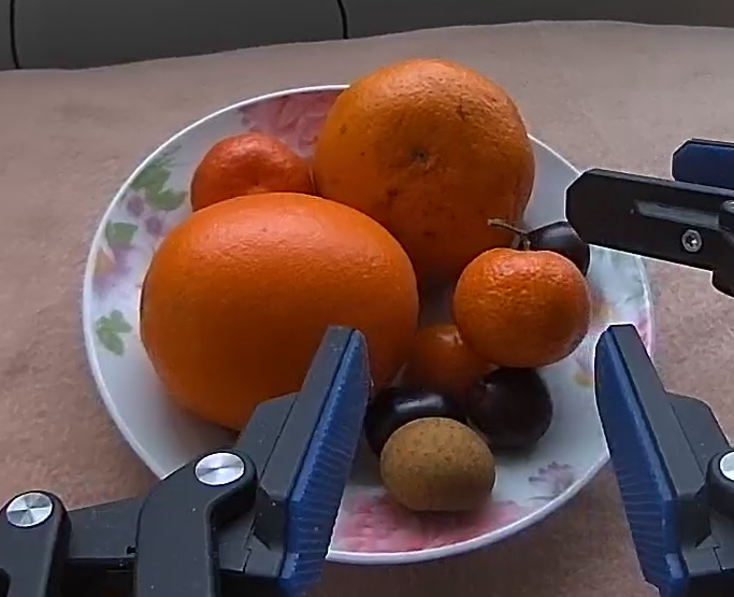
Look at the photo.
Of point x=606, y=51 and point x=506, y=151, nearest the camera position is point x=506, y=151.
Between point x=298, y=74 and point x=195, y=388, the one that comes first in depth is point x=195, y=388.
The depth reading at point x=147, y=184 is 21.5 cm.
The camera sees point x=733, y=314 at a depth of 23.6 cm.
